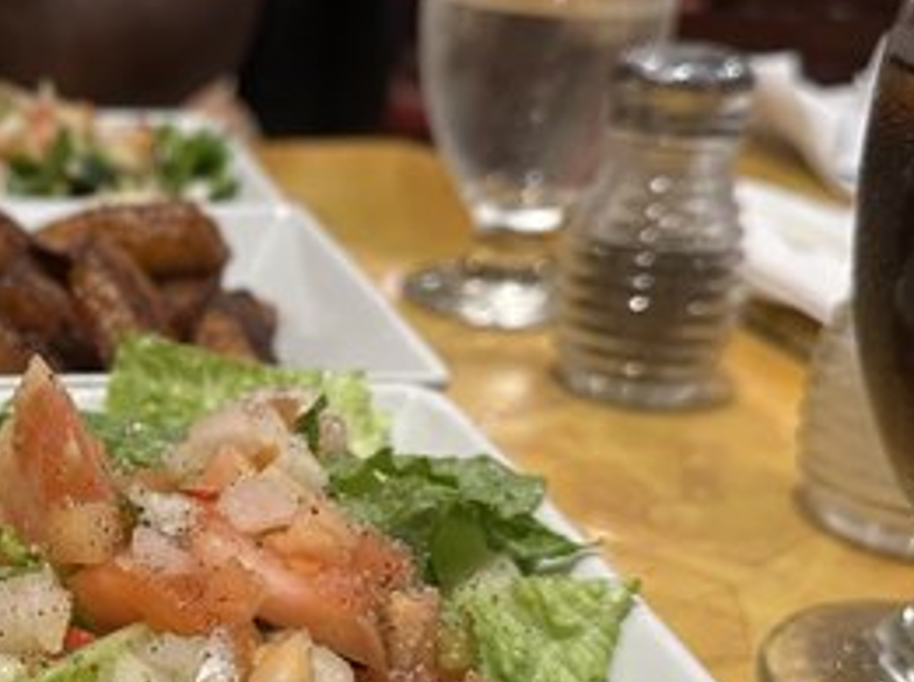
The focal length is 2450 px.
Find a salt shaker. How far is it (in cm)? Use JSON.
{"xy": [660, 236], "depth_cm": 68.4}
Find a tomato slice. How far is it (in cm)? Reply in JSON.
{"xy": [57, 477], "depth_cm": 49.7}
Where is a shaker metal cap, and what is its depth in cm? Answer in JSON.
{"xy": [681, 89], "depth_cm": 67.5}
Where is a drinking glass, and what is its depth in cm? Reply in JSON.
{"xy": [530, 68], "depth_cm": 75.9}
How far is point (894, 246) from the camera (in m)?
0.507
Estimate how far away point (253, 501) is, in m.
0.493
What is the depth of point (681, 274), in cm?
68.0
